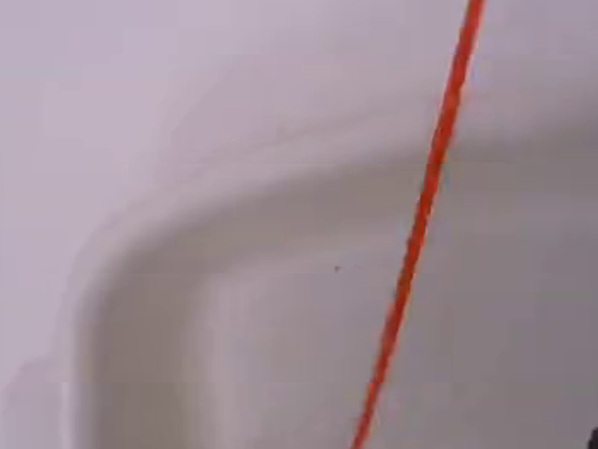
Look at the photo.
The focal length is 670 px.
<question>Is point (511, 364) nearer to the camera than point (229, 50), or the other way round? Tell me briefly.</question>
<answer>Point (511, 364) sits closer.</answer>
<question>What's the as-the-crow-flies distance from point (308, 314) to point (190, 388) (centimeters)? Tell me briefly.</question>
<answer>It comes to 4.5 cm.</answer>
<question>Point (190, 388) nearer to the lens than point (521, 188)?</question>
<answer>no</answer>
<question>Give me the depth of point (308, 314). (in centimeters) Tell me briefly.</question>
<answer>19.6 cm.</answer>
